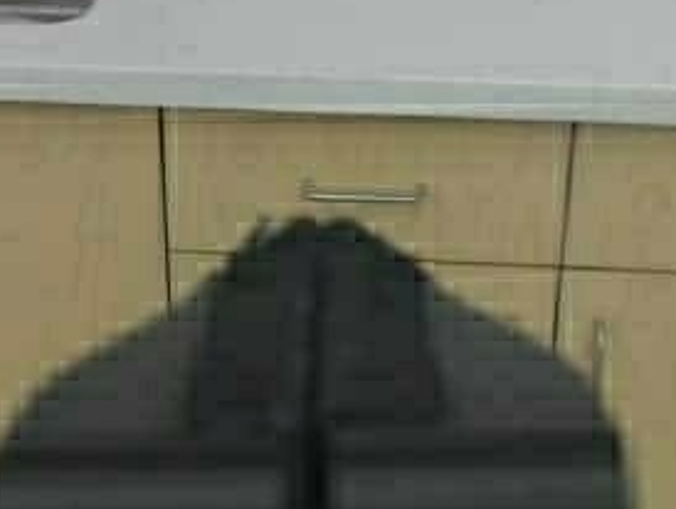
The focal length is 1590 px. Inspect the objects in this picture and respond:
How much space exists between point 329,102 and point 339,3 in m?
0.145

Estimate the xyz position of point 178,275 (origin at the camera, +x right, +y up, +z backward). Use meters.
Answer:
(-0.132, -0.017, -1.324)

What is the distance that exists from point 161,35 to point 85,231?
0.174m

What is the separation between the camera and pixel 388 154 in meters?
1.255

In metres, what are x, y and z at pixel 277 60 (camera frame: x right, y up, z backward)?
(-0.047, 0.151, -1.233)

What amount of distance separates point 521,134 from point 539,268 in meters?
0.125

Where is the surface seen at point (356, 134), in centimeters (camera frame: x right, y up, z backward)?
(1.4, 9.4, -124.9)

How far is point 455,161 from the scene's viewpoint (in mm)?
1255

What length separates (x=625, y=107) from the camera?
1.203m

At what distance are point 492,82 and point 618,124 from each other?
107 millimetres

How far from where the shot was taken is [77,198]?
1298 millimetres

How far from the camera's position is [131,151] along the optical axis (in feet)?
4.170

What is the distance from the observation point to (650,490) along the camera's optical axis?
140.8 centimetres

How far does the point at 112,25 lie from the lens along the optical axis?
1.289m

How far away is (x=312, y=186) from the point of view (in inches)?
50.27

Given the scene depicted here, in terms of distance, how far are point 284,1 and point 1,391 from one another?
16.66 inches

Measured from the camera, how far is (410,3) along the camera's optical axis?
52.34 inches
